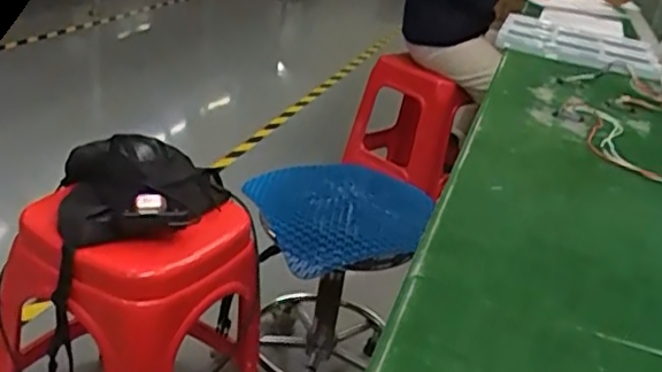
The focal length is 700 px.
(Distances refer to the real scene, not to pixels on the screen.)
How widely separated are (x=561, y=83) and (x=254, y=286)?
0.637m

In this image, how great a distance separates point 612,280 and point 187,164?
0.731 metres

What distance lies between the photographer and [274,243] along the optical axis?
4.145ft

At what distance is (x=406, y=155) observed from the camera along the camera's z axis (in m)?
2.282

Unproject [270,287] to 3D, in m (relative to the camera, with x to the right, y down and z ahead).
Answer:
(-0.117, 0.197, 1.350)

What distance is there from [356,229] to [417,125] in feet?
3.004

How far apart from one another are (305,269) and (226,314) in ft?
0.669

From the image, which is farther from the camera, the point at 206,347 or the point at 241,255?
the point at 206,347

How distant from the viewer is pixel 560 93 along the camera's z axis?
1.247 m

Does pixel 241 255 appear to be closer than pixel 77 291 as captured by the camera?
No

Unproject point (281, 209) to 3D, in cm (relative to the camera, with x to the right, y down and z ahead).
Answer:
(-9.2, 4.3, 128.7)

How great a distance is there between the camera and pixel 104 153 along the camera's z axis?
3.726ft

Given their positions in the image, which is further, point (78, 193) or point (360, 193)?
point (360, 193)

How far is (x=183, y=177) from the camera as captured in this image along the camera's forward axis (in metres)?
1.126

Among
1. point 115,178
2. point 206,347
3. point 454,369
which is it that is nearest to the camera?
point 454,369

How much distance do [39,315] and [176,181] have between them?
0.284 m

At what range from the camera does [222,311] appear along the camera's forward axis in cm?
130.4

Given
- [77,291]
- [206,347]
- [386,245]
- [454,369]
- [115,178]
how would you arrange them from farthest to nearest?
1. [206,347]
2. [386,245]
3. [115,178]
4. [77,291]
5. [454,369]

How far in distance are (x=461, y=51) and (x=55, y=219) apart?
4.858ft

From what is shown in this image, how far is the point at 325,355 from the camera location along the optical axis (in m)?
1.486

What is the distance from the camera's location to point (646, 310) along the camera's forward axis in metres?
0.573

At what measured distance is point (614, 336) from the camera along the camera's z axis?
53.0 cm

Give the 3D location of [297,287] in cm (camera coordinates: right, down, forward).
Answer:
(-6.7, 20.2, 138.4)
